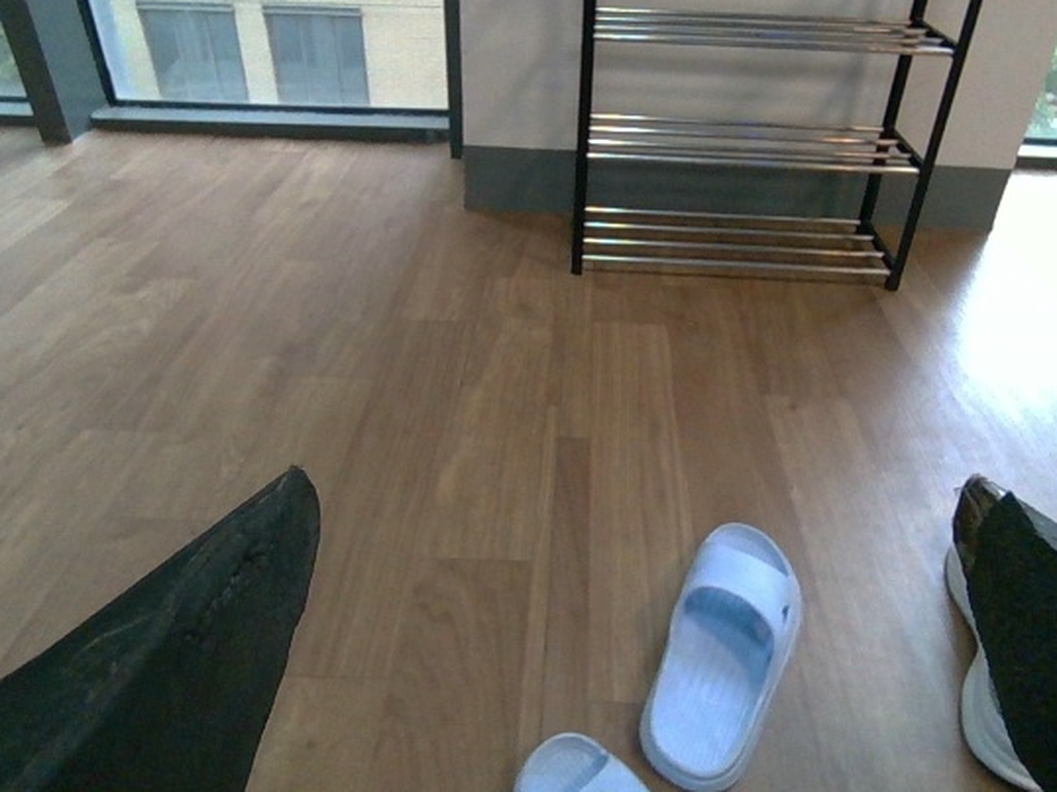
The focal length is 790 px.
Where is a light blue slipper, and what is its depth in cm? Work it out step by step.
Position in the image: (737, 614)
Edges: (669, 640), (779, 681)
Apparent size = √((779 - 669)² + (681 - 640)²) = 117 px
Actual size ≈ 8.9 cm
Depth = focal length · actual size / apparent size = 790 · 8.9 / 117 = 60.1 cm
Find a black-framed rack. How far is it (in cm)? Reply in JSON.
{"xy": [649, 240], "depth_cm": 129.6}
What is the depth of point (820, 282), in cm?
116.8
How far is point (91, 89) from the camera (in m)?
1.732
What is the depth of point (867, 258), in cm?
125.3
